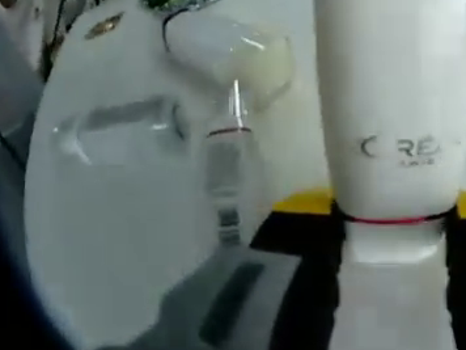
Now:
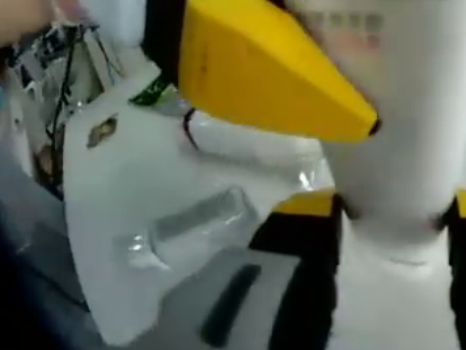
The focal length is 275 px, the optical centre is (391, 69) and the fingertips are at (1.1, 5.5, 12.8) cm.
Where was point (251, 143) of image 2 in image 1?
[209, 53]
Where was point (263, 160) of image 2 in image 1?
[216, 74]
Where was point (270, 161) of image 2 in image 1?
[221, 76]
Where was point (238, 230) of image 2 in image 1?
[159, 142]
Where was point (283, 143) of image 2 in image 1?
[236, 58]
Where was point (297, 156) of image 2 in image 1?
[245, 77]
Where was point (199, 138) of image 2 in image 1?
[171, 40]
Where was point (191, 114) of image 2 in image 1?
[174, 16]
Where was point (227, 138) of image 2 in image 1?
[191, 43]
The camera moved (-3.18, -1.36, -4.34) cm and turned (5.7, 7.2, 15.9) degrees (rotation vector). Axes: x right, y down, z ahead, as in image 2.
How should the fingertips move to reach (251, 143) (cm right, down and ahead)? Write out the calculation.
Same point in image 1: (209, 53)
Lens distortion: too large to triangulate
Depth ≈ 18.3 cm
Right of the camera ≈ -10.5 cm
Down from the camera ≈ 5.6 cm
From the fingertips = (right, down, depth) - fingertips = (-10.5, 5.6, 18.3) - (1.1, 5.5, 12.8) = (-11.6, 0.1, 5.5) cm
Between the fingers? no
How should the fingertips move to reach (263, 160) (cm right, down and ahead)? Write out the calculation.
Same point in image 1: (216, 74)
Lens distortion: too large to triangulate
Depth ≈ 18.7 cm
Right of the camera ≈ -9.8 cm
Down from the camera ≈ 7.0 cm
From the fingertips = (right, down, depth) - fingertips = (-9.8, 7.0, 18.7) - (1.1, 5.5, 12.8) = (-10.9, 1.5, 5.9) cm
Between the fingers? no
